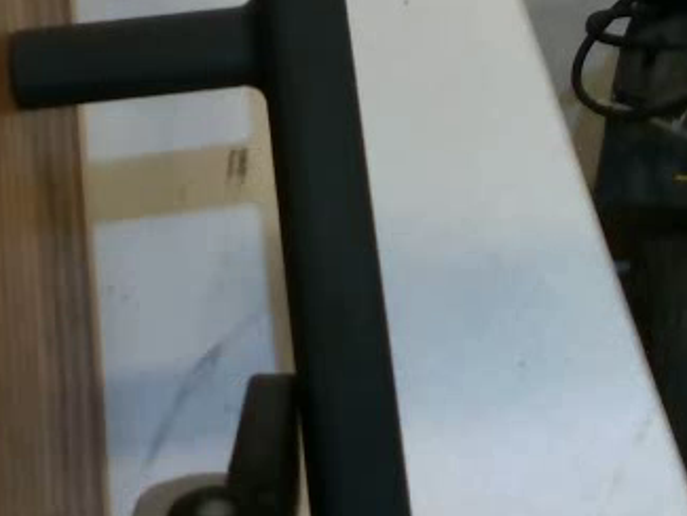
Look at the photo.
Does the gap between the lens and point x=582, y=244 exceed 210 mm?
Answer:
Yes
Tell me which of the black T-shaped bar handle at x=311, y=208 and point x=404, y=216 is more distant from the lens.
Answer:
Point x=404, y=216
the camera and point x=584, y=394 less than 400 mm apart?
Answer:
Yes
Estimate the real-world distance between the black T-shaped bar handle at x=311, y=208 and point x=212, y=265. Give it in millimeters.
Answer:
109 mm
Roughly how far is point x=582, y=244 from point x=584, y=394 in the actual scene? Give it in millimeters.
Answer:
33 mm
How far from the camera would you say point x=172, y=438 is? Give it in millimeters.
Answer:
277 mm
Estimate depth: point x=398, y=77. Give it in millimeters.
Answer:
293 mm
